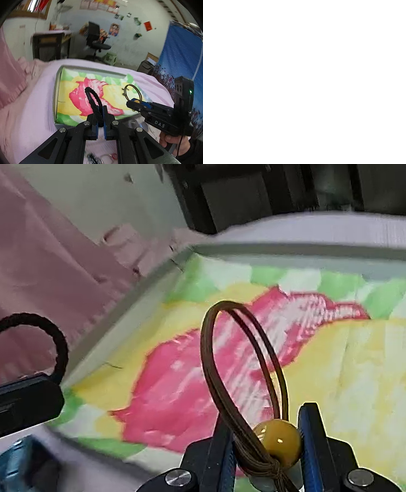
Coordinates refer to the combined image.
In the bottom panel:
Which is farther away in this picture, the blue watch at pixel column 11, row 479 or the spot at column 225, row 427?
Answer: blue watch at pixel column 11, row 479
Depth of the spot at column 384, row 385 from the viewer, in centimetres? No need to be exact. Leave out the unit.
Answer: 19
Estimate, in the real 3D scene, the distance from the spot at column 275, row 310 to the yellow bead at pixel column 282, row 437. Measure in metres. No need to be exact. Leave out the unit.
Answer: 0.19
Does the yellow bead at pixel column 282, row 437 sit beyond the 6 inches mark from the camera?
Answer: nope
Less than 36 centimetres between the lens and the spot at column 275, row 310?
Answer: yep
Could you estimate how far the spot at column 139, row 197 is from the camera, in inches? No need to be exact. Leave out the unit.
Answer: 37
